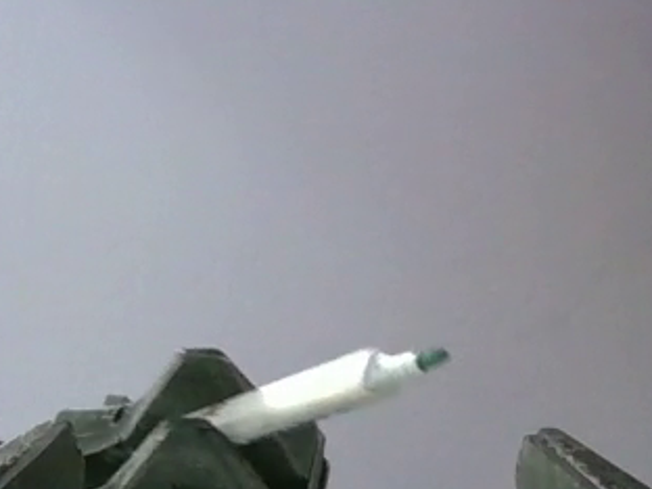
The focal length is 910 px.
Prompt: What depth would a depth sensor at the camera report for the surface at column 544, row 143, in centimeters? Format: JSON
Response: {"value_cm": 80.9}

Prompt: What depth would a depth sensor at the camera report for the surface at column 427, row 441, in centimeters? Format: JSON
Response: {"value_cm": 75.6}

Prompt: What depth would a depth sensor at the camera report for the surface at column 145, row 132, in centimeters? Format: JSON
Response: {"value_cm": 82.2}

Prompt: What depth would a depth sensor at the camera report for the surface at column 143, row 151, in centimeters? Format: JSON
Response: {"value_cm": 81.8}

Prompt: What depth would a depth sensor at the camera report for the surface at column 266, row 310, in centimeters? Format: JSON
Response: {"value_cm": 78.5}

Prompt: What depth would a depth sensor at the camera report for the surface at column 441, row 38, in centimeters? Format: JSON
Response: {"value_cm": 83.3}

Prompt: In this picture, how far from the camera is the surface at column 510, row 128, in centimeters? Format: JSON
Response: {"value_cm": 81.3}

Prompt: Estimate how far the surface at column 510, row 128 lies from the surface at column 441, row 38 in the physical scene. Give it in centimeters. Format: JSON
Response: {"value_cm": 10.3}

